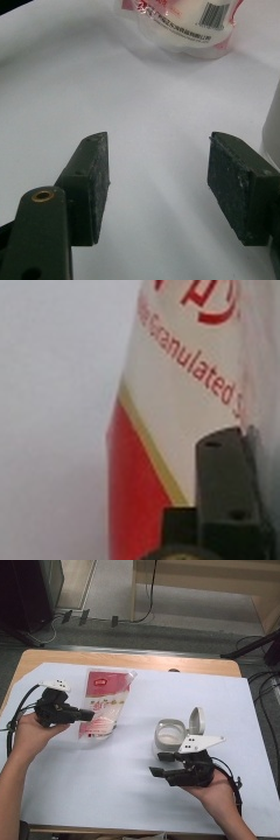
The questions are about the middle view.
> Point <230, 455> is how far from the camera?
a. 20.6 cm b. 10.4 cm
b.
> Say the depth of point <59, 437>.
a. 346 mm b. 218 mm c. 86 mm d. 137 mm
b.
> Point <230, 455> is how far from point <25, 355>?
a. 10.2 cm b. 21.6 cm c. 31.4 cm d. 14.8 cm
d.
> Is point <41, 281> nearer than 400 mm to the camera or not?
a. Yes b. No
a.
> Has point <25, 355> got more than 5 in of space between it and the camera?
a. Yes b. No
a.
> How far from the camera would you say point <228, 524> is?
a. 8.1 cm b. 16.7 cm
a.
